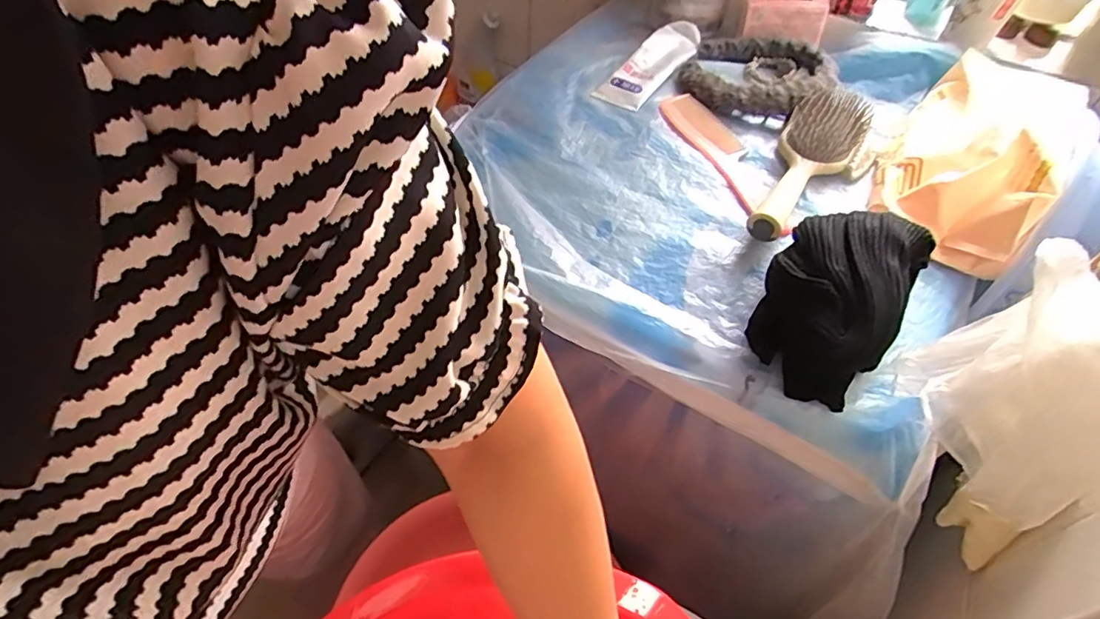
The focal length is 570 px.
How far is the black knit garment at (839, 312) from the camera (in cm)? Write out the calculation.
Edge pixels: (875, 212), (795, 400)
Real span ≈ 15.6 cm
Span in pixels = sqrt((875 - 795)^2 + (400 - 212)^2) = 204 px
Depth = focal length * real span / span in pixels = 570 * 15.6 / 204 = 43.6 cm
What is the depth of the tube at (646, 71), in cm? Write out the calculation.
Edge pixels: (610, 104), (693, 23)
Real span ≈ 13.3 cm
Span in pixels = sqrt((693 - 610)^2 + (104 - 23)^2) = 116 px
Depth = focal length * real span / span in pixels = 570 * 13.3 / 116 = 65.4 cm
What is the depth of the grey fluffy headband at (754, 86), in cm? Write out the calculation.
Edge pixels: (678, 74), (838, 81)
Real span ≈ 17.9 cm
Span in pixels = sqrt((838 - 678)^2 + (81 - 74)^2) = 160 px
Depth = focal length * real span / span in pixels = 570 * 17.9 / 160 = 63.8 cm
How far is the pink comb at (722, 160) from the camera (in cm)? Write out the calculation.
Edge pixels: (669, 96), (761, 201)
Real span ≈ 13.7 cm
Span in pixels = sqrt((761 - 669)^2 + (201 - 96)^2) = 140 px
Depth = focal length * real span / span in pixels = 570 * 13.7 / 140 = 55.8 cm
